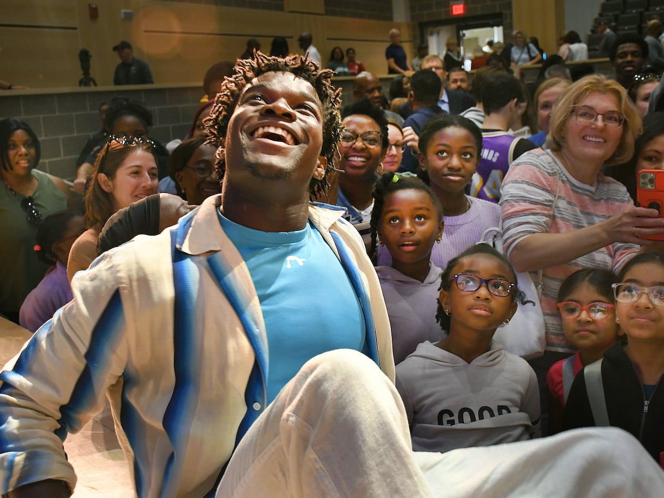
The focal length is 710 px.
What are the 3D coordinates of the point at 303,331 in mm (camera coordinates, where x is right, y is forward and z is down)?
(-58, 1452, 167)

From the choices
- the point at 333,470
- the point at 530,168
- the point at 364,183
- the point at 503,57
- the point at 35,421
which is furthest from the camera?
the point at 503,57

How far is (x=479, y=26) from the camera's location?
16525mm

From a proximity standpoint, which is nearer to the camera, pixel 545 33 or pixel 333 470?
pixel 333 470

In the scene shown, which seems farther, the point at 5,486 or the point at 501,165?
the point at 501,165

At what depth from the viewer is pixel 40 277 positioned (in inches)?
157

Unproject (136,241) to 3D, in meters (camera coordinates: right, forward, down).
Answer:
(-0.39, 1.41, -0.02)

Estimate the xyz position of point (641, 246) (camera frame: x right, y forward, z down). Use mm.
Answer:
(1012, 2340, -8)

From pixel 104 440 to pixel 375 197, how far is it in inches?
53.3

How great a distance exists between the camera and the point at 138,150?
3063 millimetres

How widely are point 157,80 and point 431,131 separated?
895cm

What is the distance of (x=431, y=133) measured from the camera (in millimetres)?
2989

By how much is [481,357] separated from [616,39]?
136 inches

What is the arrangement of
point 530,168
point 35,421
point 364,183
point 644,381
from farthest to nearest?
point 364,183 → point 530,168 → point 644,381 → point 35,421

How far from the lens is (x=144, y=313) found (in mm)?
1351

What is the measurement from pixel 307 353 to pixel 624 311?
1.13 m

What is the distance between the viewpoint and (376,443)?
1.07m

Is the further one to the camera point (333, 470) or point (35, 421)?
point (35, 421)

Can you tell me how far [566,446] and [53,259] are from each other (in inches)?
118

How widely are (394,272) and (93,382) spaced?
4.61 ft

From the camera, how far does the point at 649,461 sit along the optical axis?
122 cm

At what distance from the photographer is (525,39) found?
11.5 meters

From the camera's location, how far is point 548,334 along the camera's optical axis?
2387 mm
